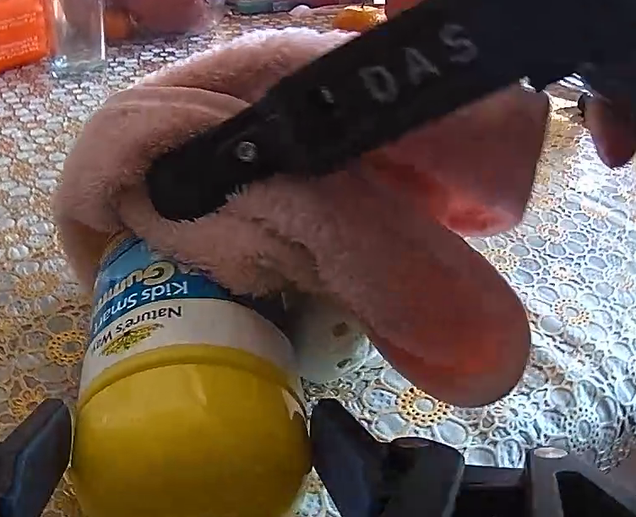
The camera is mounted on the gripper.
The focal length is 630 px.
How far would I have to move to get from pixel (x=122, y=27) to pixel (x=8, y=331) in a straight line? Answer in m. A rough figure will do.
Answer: 0.42 m
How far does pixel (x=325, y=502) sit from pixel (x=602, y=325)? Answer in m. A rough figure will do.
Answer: 0.16 m
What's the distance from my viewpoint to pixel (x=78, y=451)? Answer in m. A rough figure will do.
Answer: 0.11 m
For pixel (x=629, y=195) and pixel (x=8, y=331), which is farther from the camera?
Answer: Pixel (x=629, y=195)
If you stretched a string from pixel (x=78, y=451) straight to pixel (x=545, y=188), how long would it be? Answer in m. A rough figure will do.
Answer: 0.32 m
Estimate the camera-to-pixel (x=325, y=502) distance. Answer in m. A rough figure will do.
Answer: 0.18 m
